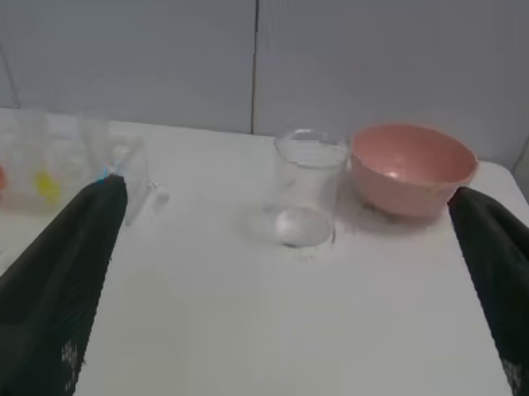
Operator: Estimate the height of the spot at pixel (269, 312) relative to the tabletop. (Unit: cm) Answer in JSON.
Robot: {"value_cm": 0.0}
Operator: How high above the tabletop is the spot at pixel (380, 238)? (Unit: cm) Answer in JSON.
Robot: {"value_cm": 0.0}
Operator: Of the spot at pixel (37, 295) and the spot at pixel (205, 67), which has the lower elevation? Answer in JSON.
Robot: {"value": "spot at pixel (205, 67)"}
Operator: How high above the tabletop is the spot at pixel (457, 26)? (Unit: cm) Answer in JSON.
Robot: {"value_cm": 17.9}
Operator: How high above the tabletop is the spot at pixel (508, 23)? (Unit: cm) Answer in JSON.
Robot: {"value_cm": 18.7}
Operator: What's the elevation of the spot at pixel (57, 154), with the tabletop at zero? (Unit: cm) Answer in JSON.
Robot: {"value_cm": 7.0}
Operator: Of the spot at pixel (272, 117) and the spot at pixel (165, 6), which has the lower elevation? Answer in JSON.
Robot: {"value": "spot at pixel (272, 117)"}
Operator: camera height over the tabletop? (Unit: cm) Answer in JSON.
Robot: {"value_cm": 33.3}
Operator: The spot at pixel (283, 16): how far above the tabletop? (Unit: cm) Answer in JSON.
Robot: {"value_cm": 17.8}
